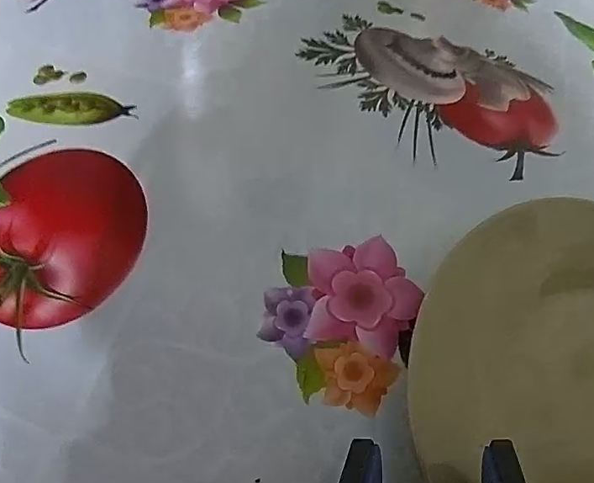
What depth does the camera see the point at column 573, row 122 at?
a) 2.1 centimetres b) 22.3 centimetres c) 4.6 centimetres d) 10.2 centimetres
b
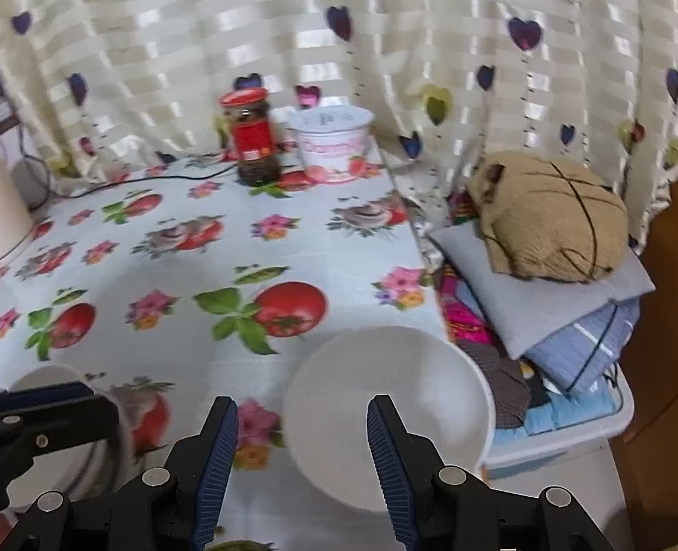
What depth does the camera see the point at column 354, row 229 at?
a) 29.0 centimetres b) 40.6 centimetres c) 20.6 centimetres
b
